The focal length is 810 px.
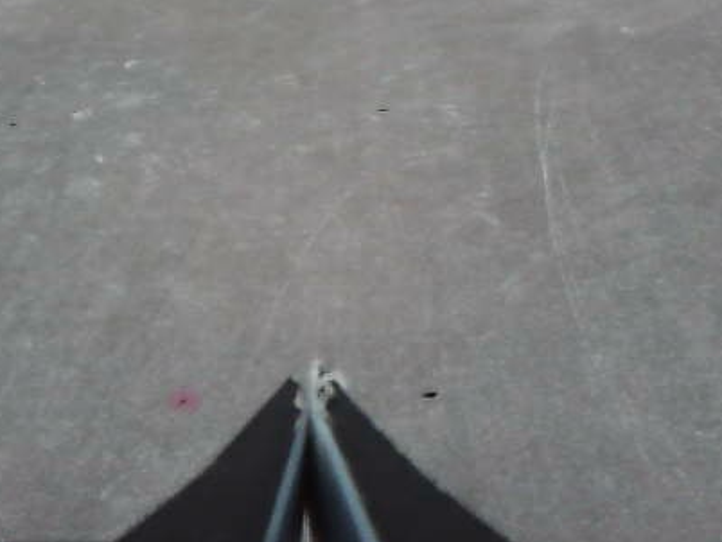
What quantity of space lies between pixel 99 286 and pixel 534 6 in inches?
17.70

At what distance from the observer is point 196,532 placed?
82 millimetres

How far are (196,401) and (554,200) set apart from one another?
209 millimetres

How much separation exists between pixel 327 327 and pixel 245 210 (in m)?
0.100

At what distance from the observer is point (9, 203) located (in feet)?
1.336

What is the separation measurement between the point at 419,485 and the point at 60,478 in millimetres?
207

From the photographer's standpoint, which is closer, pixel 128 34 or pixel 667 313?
pixel 667 313

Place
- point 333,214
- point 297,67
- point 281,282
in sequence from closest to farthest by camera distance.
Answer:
1. point 281,282
2. point 333,214
3. point 297,67

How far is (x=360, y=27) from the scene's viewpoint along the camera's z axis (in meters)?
0.615

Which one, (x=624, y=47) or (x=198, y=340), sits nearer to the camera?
(x=198, y=340)

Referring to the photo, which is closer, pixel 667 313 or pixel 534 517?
pixel 534 517

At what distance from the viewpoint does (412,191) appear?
1.365ft

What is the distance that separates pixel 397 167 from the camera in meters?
0.436

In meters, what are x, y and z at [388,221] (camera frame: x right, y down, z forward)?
(0.013, -0.024, 0.392)

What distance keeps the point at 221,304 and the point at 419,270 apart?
0.088 metres

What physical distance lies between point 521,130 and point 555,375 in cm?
20.4

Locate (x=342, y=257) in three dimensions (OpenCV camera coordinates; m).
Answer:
(-0.009, -0.006, 0.369)

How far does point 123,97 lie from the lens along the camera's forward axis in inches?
20.11

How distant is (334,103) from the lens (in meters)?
0.503

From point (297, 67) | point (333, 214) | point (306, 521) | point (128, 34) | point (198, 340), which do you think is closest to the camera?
point (306, 521)

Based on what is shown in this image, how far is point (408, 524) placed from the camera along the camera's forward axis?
86mm

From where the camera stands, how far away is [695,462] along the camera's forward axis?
0.276 meters

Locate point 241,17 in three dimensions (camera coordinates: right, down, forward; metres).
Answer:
(-0.096, -0.204, 0.638)
